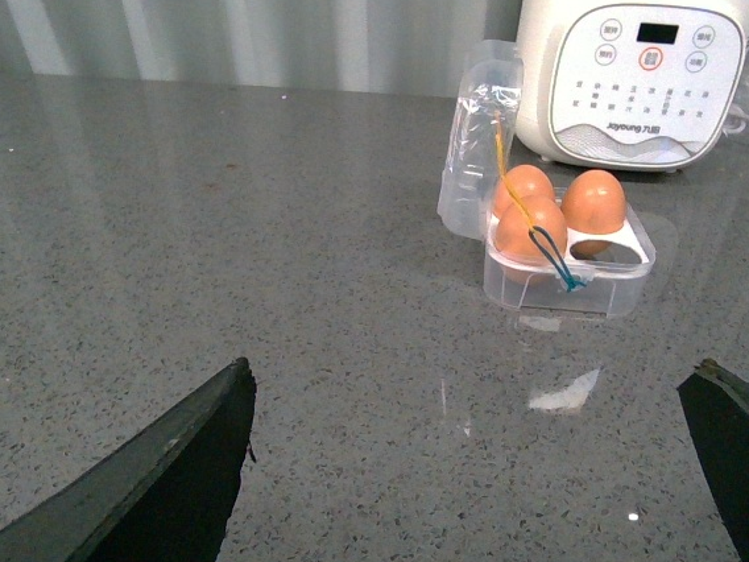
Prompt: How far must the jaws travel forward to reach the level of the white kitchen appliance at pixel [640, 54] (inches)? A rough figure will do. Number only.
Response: 15

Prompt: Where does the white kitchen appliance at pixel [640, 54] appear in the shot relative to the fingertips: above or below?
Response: above

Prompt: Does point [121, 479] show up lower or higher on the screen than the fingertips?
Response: lower

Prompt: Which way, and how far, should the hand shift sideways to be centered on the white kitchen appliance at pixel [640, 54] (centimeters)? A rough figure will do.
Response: 17 right

